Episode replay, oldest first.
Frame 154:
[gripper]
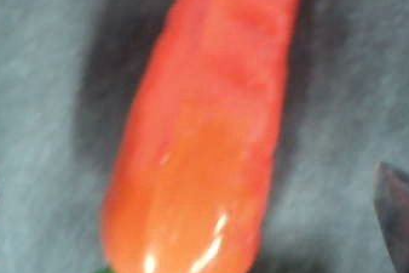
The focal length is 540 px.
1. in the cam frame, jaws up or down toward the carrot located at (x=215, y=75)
up
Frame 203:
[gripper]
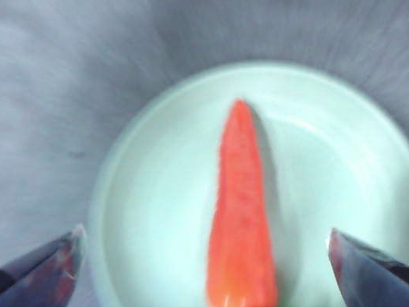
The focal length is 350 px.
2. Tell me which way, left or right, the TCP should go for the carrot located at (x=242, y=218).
right
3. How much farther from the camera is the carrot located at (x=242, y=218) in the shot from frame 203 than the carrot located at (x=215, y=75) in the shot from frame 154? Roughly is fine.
7 cm
